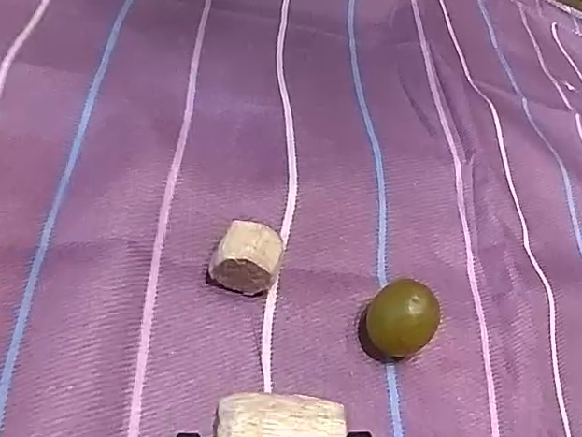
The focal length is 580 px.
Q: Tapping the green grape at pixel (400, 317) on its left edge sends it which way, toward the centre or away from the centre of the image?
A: away from the centre
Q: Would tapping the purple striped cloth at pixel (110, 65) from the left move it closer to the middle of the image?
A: yes
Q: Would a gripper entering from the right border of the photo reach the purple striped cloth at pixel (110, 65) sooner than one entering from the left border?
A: no
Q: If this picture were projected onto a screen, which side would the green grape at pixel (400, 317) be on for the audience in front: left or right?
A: right
